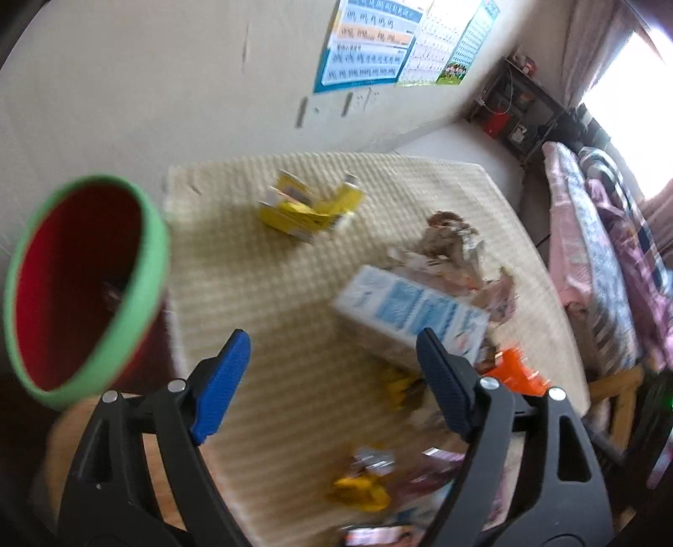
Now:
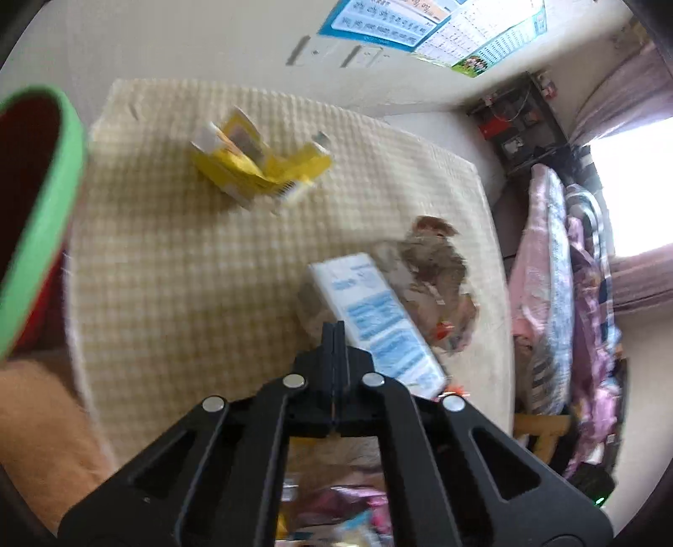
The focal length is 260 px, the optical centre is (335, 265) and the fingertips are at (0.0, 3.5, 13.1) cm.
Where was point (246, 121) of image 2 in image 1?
[292, 179]
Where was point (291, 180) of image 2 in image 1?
[338, 213]
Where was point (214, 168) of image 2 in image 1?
[278, 218]
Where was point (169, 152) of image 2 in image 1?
[236, 213]
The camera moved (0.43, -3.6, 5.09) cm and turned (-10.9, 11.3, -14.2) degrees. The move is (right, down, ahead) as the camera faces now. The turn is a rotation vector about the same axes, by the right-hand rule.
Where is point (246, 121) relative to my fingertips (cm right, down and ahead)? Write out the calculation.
In image 1: (292, 179)
Lens distortion: too large to triangulate
Depth by eye ~ 14.9 cm
Right of the camera ~ -6.0 cm
Down from the camera ~ -9.7 cm
From the fingertips = (right, down, depth) - fingertips = (-6.0, -9.7, 14.9) - (0.0, 3.5, 13.1) = (-6.0, -13.2, 1.8) cm
Between the fingers? no
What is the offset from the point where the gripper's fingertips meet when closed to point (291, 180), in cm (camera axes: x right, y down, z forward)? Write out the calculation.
In image 1: (338, 213)
Lens distortion: too large to triangulate
Depth by eye ~ 16.5 cm
Right of the camera ~ -2.9 cm
Down from the camera ~ -5.7 cm
From the fingertips = (right, down, depth) - fingertips = (-2.9, -5.7, 16.5) - (0.0, 3.5, 13.1) = (-2.9, -9.2, 3.4) cm
Between the fingers? no
